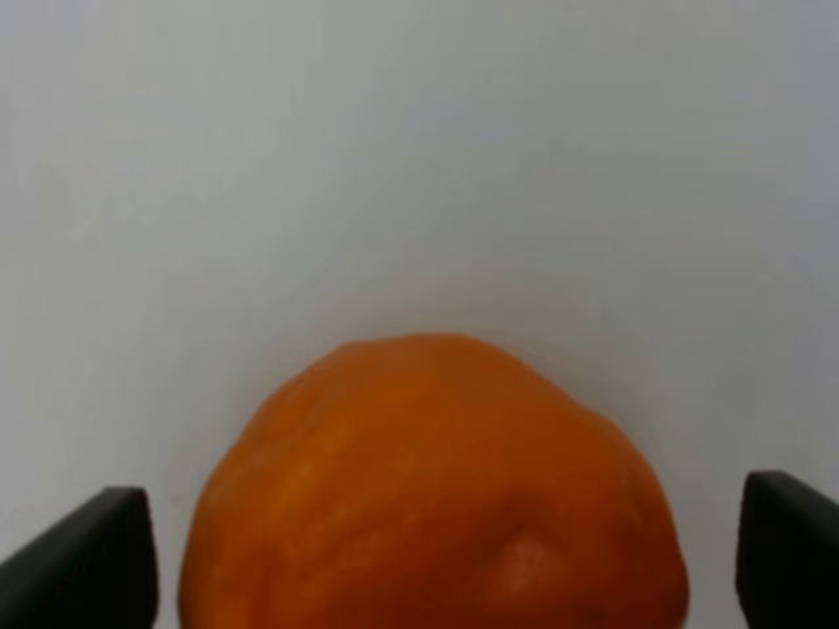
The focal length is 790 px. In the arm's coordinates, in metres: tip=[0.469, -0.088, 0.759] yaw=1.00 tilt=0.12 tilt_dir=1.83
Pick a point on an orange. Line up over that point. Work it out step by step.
Orange: pixel (433, 486)
Spot straight below the gripper: (448, 523)
Offset right in the image ≈ -0.005 m
Offset up in the image ≈ 0.018 m
Image right, in the arm's axes = (cos(yaw), sin(yaw)) = (cos(1.00), sin(1.00)) = (0.540, 0.841)
Image up, in the arm's axes = (-sin(yaw), cos(yaw)) = (-0.841, 0.540)
Move = offset right × image right + offset up × image up = -0.005 × (0.540, 0.841) + 0.018 × (-0.841, 0.540) = (-0.018, 0.006) m
Target = tip + move = (0.469, -0.088) + (-0.018, 0.006) = (0.451, -0.082) m
Length of the move = √((-0.018)² + 0.006²) = 0.019 m
Lined up to begin with (within 0.02 m)? 0.019 < 0.02, so yes
